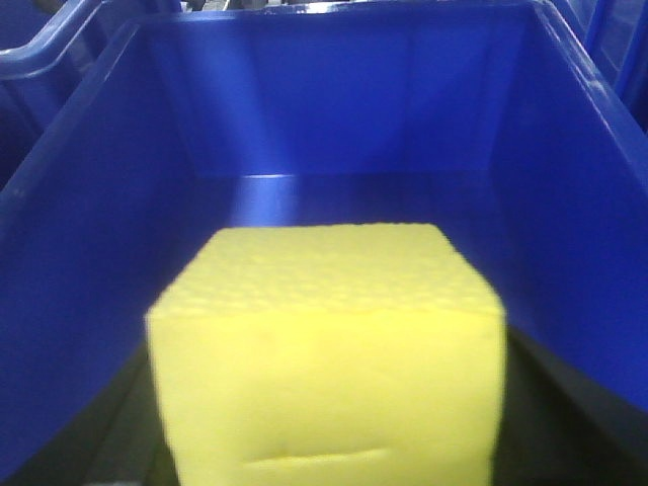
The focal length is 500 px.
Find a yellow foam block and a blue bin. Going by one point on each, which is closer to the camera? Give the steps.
Yellow foam block: at (326, 343), depth ≈ 7.6 cm
Blue bin: at (334, 111), depth ≈ 48.4 cm
Depths: 7.6 < 48.4
Closer: yellow foam block
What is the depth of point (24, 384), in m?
0.26
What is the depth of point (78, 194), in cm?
32.0
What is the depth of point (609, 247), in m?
0.29
